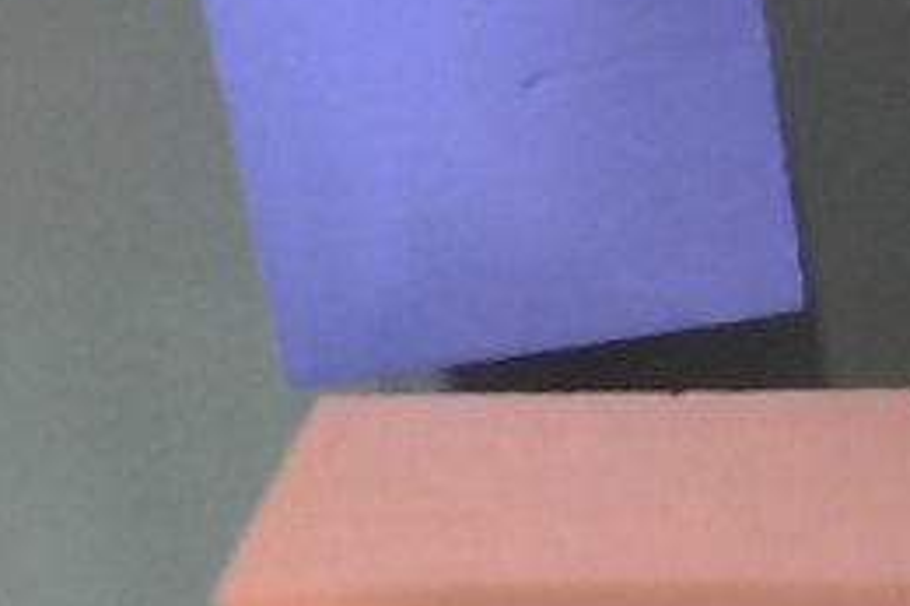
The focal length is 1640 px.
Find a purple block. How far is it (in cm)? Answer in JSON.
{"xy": [491, 22], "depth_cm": 17.8}
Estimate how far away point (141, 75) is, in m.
0.244
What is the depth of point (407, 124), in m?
0.181
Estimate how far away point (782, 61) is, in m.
0.237
